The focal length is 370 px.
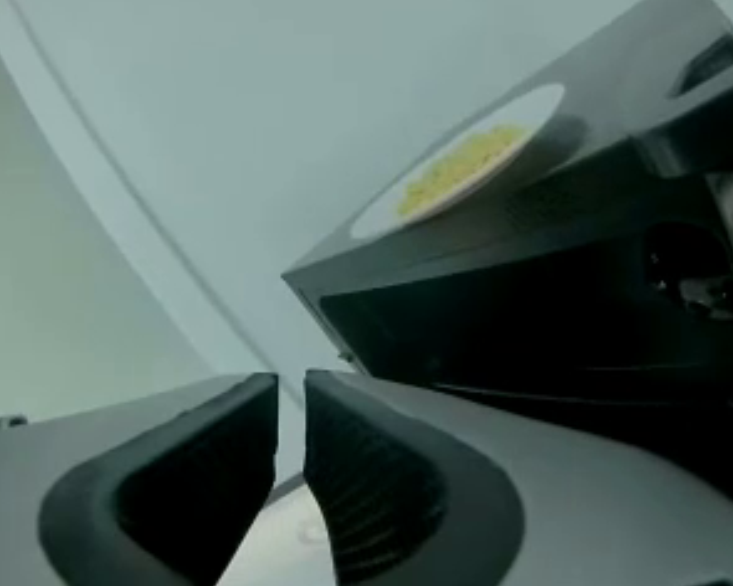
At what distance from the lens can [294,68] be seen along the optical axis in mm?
679

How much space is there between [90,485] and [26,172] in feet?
3.713

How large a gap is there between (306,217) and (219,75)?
1.188 feet

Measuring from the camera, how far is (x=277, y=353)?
806mm

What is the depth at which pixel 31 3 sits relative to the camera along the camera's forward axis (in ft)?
1.682

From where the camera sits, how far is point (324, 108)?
2.327 feet

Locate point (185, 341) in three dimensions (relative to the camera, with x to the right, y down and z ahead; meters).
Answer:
(-0.447, 0.138, 0.893)

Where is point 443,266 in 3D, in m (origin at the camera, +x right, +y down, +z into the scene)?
(0.044, -0.014, 0.217)

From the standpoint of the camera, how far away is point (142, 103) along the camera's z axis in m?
0.638

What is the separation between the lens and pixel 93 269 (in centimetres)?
81.0

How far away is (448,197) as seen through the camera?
0.190m

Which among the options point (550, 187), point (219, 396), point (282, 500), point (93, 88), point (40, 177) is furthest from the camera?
point (282, 500)

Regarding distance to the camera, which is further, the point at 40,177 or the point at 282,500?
the point at 282,500

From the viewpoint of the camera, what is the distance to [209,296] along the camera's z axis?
0.755 metres

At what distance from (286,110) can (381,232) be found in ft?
1.940

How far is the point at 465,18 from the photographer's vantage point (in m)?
0.708

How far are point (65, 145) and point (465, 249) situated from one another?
88.1 cm

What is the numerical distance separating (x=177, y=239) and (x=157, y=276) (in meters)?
0.094

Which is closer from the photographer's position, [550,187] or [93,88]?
[550,187]

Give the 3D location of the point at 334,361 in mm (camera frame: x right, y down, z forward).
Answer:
(-67, 148, 828)

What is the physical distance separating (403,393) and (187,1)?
36.11 inches

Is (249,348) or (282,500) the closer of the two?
(249,348)

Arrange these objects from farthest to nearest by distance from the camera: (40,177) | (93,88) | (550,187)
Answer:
(40,177) > (93,88) > (550,187)
